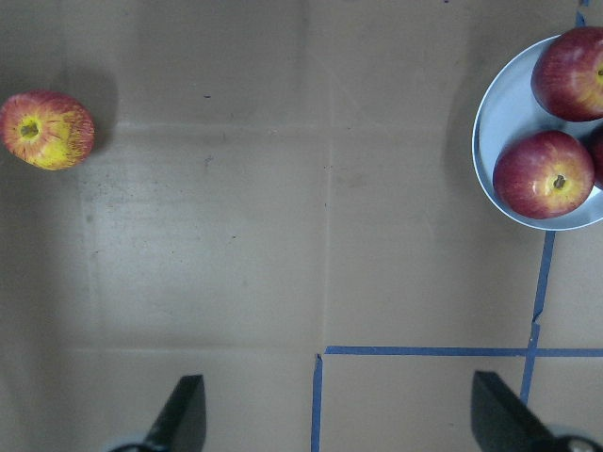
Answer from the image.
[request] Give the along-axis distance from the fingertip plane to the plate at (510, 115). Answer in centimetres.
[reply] 27.6
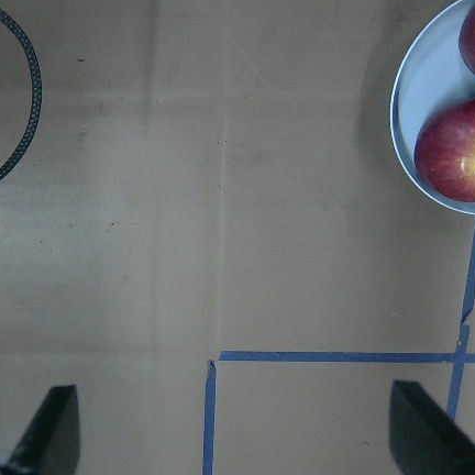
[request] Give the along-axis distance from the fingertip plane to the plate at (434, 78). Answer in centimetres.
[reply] 27.6
